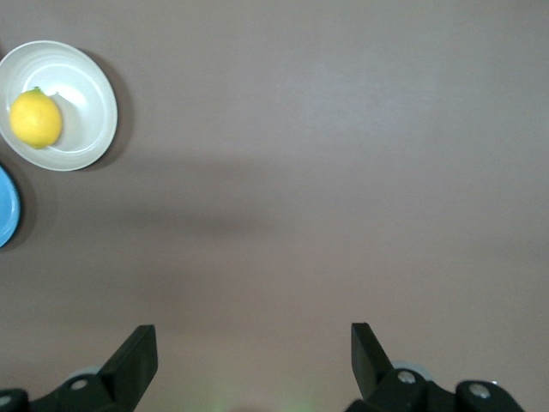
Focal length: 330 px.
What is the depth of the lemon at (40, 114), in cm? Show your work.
Real size ≈ 7.6 cm
Edges: (18, 138), (54, 101)
Size in pixels = √((54 - 18)² + (138 - 101)²) = 52 px
Distance = focal length × real size / size in pixels = 330 × 7.6 / 52 = 48.2 cm
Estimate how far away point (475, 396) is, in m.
0.093
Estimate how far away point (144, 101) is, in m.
0.538
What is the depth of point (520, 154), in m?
0.541
